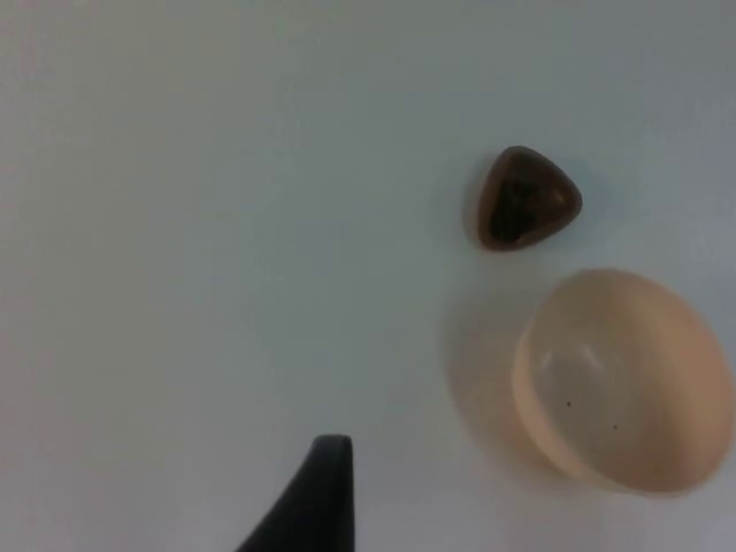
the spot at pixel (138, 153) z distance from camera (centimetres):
48.5
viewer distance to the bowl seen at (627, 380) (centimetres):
50.5
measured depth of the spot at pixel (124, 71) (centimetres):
51.2
